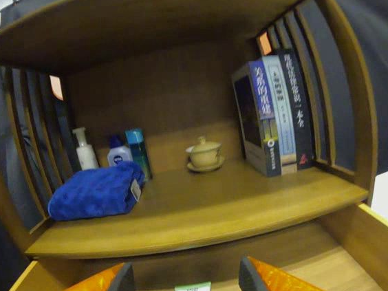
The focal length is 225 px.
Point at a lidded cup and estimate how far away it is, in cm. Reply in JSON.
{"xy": [205, 154], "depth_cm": 52.3}
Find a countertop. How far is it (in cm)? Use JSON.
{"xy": [212, 210], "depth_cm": 34.2}
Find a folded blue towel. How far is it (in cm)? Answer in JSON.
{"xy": [97, 192], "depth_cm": 38.5}
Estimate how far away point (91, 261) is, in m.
0.435
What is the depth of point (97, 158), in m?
0.625
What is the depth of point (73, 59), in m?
0.434
